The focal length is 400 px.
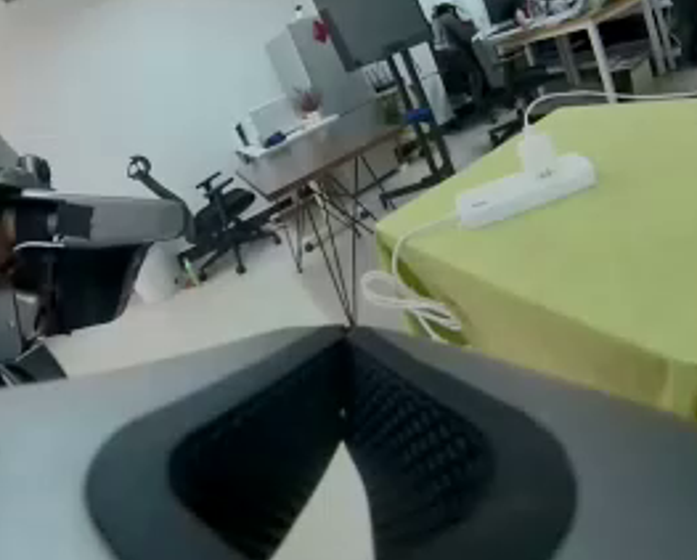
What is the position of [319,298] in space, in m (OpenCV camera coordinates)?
(-0.158, 0.103, 2.245)

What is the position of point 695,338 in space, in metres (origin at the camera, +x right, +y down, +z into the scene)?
(0.295, 0.074, 0.299)

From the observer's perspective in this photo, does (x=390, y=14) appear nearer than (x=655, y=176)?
No

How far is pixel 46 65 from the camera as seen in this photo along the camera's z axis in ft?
7.992

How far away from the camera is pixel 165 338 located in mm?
2482

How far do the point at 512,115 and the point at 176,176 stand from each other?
309.1 centimetres

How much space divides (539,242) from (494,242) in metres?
0.066

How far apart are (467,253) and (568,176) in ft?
0.648

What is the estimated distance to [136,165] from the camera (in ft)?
8.464

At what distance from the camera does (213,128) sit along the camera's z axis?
3.113m

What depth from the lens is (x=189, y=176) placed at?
318.3 centimetres

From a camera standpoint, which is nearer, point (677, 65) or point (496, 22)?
point (677, 65)

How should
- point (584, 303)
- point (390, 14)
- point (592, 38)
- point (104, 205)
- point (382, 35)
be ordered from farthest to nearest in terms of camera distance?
point (592, 38) → point (382, 35) → point (390, 14) → point (584, 303) → point (104, 205)

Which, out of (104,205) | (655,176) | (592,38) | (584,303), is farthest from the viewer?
(592,38)

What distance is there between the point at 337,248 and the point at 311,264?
0.649ft

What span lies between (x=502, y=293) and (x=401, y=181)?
278.9 cm

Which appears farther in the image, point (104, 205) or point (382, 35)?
point (382, 35)

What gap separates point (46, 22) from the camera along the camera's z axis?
7.547ft

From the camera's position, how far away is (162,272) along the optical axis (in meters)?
2.891

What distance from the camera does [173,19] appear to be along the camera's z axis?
2656 millimetres

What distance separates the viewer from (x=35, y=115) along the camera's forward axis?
255.6cm

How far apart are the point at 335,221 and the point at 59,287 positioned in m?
2.771

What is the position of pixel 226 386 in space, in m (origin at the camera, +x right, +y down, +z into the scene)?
(-0.027, 0.024, 0.092)
